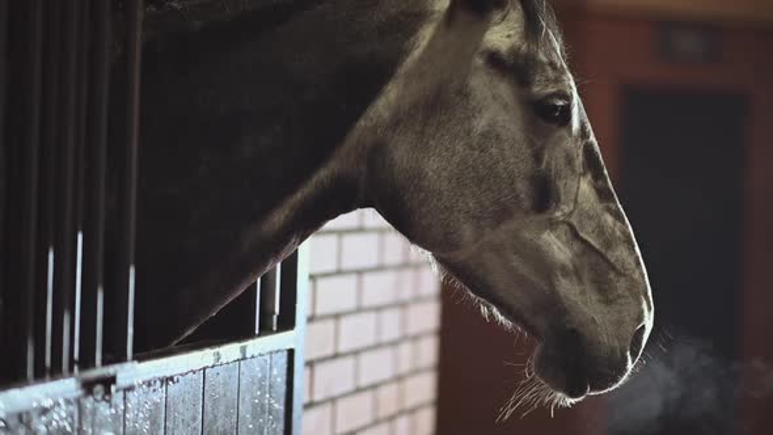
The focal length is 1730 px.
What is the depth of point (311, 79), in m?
2.638
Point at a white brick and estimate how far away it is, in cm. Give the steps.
Location: (334, 294)
Endpoints: (315, 307), (357, 281)
Apparent size = sqrt((357 - 315)^2 + (307 - 281)^2) = 49 px
Actual size: about 11.0 cm
Depth = focal length * actual size / apparent size = 1730 * 11.0 / 49 = 388.4 cm
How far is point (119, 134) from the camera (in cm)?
254.7
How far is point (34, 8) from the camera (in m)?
2.417
